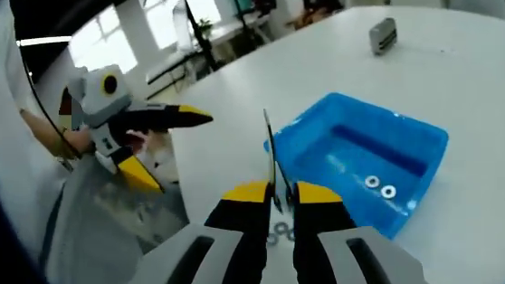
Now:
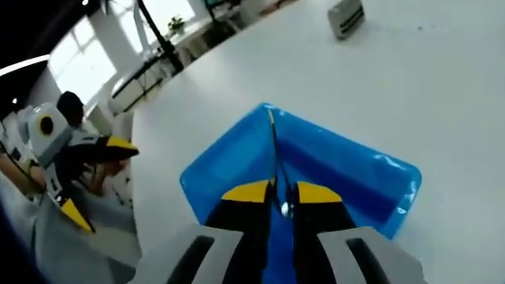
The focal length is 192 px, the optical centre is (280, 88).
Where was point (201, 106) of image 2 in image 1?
[252, 98]
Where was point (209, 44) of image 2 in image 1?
[235, 49]
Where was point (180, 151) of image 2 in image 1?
[235, 135]
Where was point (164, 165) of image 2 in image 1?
[217, 147]
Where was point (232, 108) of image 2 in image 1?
[286, 101]
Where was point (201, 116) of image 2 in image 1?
[254, 106]
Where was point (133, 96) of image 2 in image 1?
[151, 90]
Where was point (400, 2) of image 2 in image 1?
[426, 27]
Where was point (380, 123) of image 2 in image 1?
[413, 117]
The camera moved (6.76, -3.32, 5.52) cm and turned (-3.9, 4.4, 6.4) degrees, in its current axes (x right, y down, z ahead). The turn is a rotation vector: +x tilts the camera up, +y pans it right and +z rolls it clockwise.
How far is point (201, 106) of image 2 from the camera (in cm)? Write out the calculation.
In image 1: (252, 98)
Lens distortion: too large to triangulate
Estimated depth ≈ 37.3 cm
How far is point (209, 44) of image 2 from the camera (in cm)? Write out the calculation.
In image 1: (235, 49)
Lens distortion: small
Corrected for the turn = (235, 49) rotated by (3.9, -4.4, -6.4) degrees = (213, 41)
Parallax in x = 213 − 209 = 4 px, too small to triangulate
Estimated depth ≈ 251.8 cm
